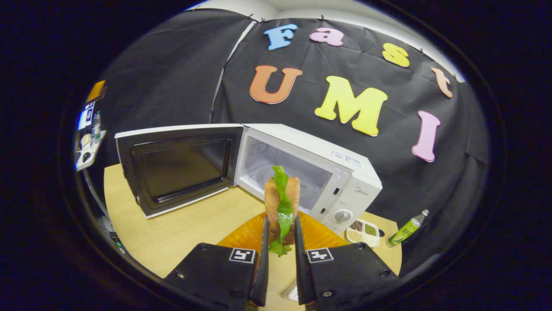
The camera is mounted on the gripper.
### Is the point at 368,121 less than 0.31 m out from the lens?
No

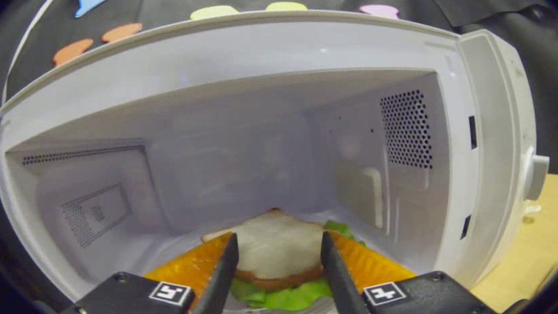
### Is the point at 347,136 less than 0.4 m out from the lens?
Yes

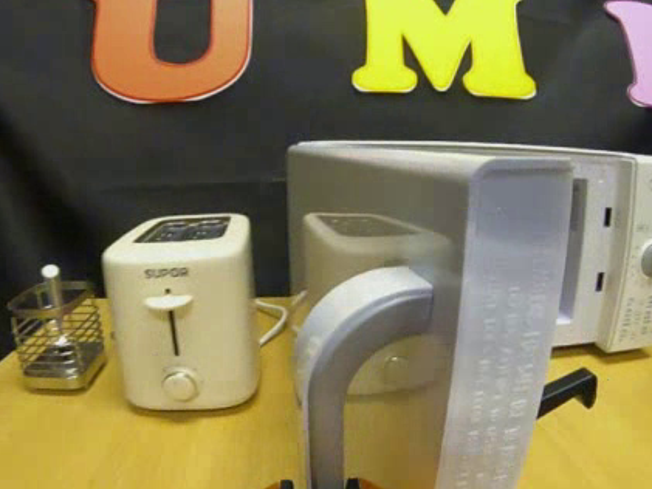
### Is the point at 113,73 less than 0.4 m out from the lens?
No

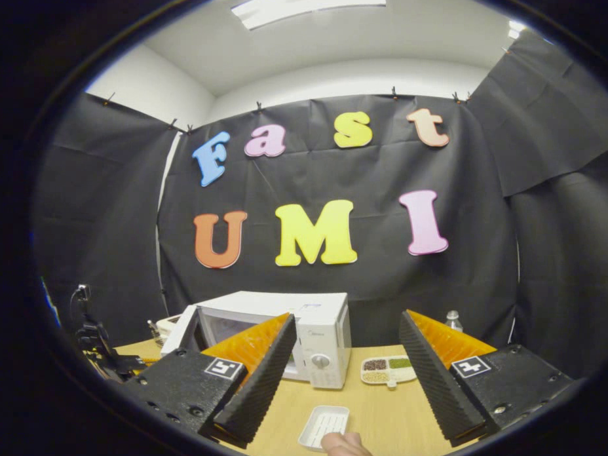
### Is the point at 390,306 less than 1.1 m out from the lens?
Yes

